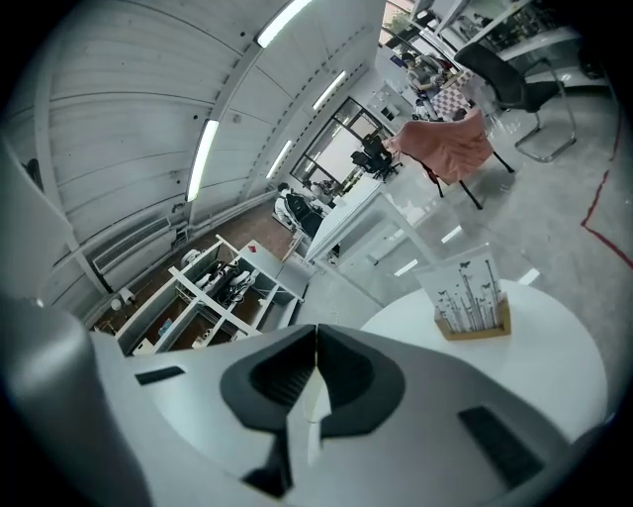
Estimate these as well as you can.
Which is closer to where the photo was taken from, point (414, 207) or point (385, 285)?
The closer one is point (385, 285).

So how far away from us is point (244, 284) in this picture?
It's roughly 1.76 meters from the lens.

distance from camera to point (242, 241)?
About 2.87 meters from the camera.

Tell me which of point (438, 312) and point (240, 224) is more distant from the lens.
I think point (240, 224).

How far into the scene is point (241, 252), counting from the camera?
I'd say 2.09 meters.

